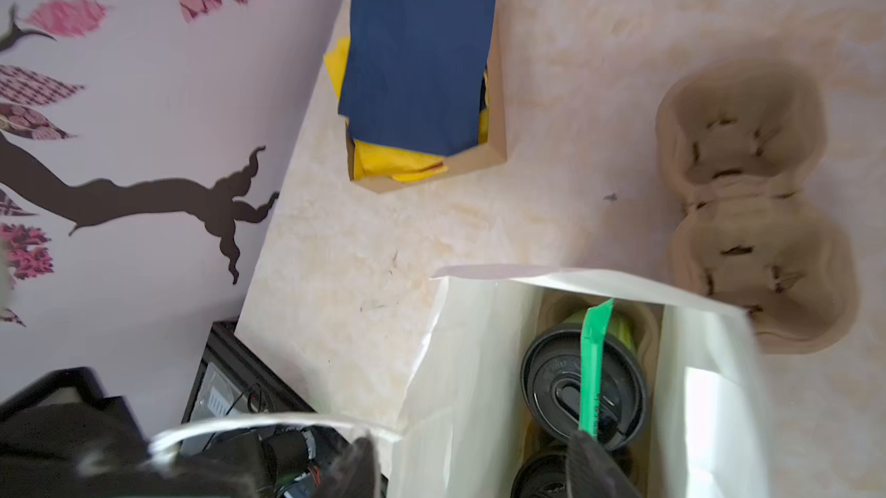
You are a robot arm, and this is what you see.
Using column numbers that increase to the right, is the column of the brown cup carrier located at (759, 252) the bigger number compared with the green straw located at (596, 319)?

yes

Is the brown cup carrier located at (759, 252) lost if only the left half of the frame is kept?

yes

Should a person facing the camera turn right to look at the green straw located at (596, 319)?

no

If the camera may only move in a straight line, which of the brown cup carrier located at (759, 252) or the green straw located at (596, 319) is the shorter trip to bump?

the green straw

